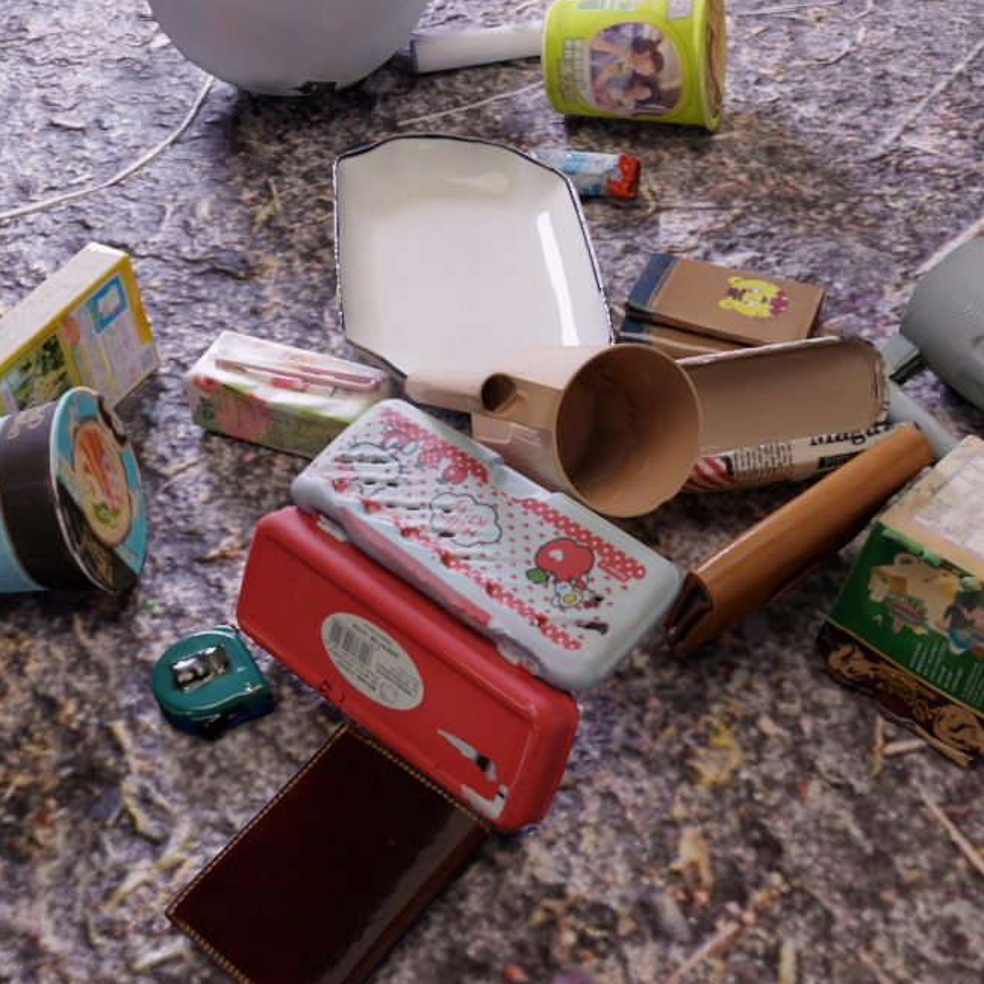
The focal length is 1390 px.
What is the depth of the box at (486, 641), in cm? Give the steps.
Edges: (259, 521), (579, 717)
Physical span ~ 17.9 cm
Span in pixels = sqrt((579 - 259)**2 + (717 - 521)**2) = 375 px
Depth = focal length * physical span / span in pixels = 1390 * 17.9 / 375 = 66.3 cm
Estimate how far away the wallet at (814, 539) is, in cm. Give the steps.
Edges: (666, 632), (932, 447)
Physical span ~ 15.8 cm
Span in pixels = sqrt((932 - 666)**2 + (632 - 447)**2) = 324 px
Depth = focal length * physical span / span in pixels = 1390 * 15.8 / 324 = 67.8 cm
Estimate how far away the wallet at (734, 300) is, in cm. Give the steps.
Edges: (627, 295), (813, 334)
Physical span ~ 11.7 cm
Span in pixels = sqrt((813 - 627)**2 + (334 - 295)**2) = 190 px
Depth = focal length * physical span / span in pixels = 1390 * 11.7 / 190 = 85.6 cm
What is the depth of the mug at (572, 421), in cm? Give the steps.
Edges: (415, 372), (670, 499)
Physical span ~ 14.5 cm
Span in pixels = sqrt((670 - 415)**2 + (499 - 372)**2) = 285 px
Depth = focal length * physical span / span in pixels = 1390 * 14.5 / 285 = 70.7 cm
